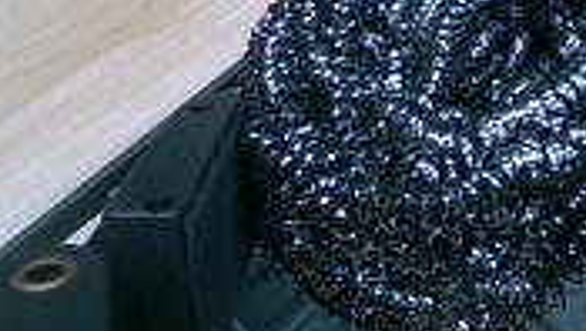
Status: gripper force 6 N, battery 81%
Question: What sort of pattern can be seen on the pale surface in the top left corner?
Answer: It has a light wood-grain pattern with soft streaks.

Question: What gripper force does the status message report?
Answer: 6 N

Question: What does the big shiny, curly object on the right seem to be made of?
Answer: Coiled metal strands

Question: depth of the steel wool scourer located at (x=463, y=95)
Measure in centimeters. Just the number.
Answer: 8.5

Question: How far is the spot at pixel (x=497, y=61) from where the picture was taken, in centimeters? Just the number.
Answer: 8.3

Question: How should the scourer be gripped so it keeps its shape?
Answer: Gently, without crushing it

